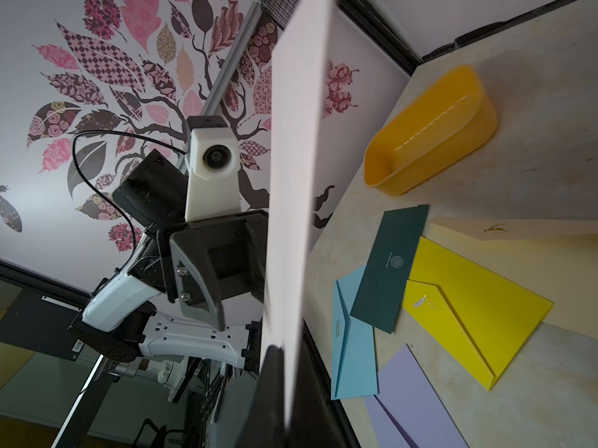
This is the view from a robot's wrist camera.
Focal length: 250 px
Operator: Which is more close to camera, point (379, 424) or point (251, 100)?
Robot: point (379, 424)
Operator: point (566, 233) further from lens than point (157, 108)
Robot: No.
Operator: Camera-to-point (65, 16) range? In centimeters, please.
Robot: 51.2
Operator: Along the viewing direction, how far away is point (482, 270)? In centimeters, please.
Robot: 34.8
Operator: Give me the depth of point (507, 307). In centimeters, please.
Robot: 30.9
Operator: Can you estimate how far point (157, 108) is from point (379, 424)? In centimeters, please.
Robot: 75.9
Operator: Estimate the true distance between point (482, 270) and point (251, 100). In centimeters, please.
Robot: 62.1
